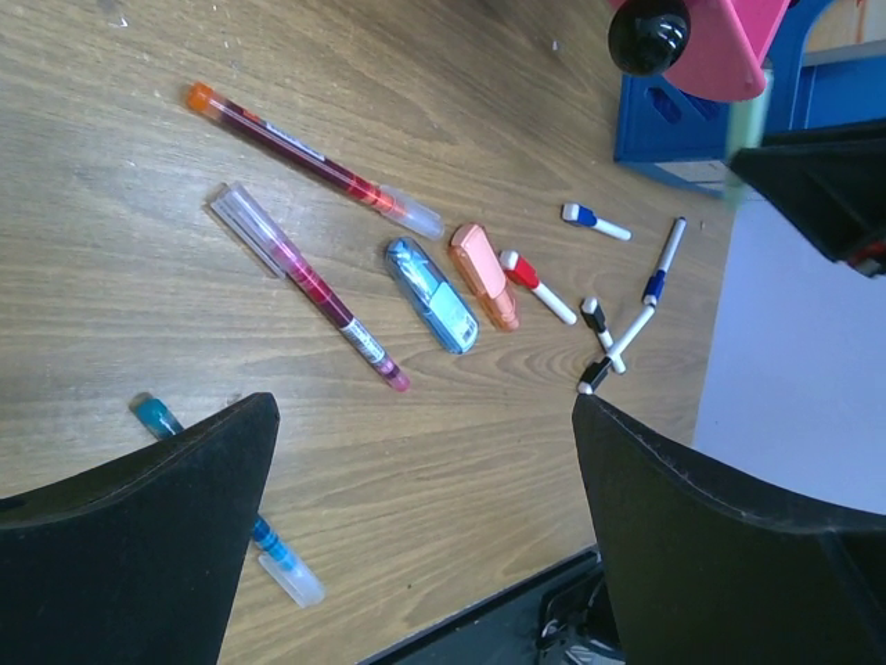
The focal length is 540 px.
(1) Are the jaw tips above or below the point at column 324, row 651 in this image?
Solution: above
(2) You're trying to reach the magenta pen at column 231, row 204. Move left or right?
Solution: left
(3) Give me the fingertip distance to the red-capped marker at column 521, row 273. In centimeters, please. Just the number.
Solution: 23
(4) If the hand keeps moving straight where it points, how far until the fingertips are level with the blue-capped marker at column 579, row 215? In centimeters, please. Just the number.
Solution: 25
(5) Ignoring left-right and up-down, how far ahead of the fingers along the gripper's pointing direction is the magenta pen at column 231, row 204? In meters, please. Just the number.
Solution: 0.10
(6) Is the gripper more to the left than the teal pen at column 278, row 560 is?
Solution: no
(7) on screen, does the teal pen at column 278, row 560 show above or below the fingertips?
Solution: below
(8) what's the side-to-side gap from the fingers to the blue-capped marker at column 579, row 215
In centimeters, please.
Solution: right by 11
